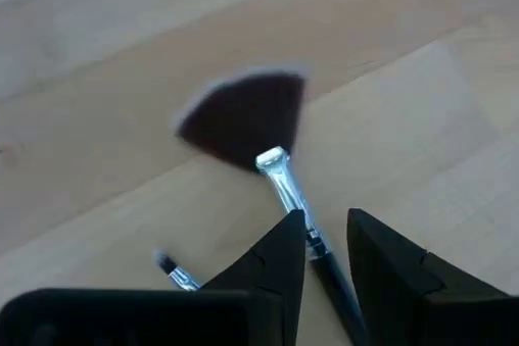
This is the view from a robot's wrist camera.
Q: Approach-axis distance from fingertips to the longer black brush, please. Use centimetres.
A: 2.1
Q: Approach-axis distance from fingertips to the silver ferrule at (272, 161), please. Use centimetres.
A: 1.5
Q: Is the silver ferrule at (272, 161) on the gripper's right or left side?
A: left
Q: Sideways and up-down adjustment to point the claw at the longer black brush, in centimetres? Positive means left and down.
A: 2.7, -3.0
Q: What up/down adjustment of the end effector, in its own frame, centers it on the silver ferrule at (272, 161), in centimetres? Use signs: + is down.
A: -1.6
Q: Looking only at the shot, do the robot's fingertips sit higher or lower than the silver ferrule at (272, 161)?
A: lower
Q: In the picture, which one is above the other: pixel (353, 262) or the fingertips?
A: the fingertips
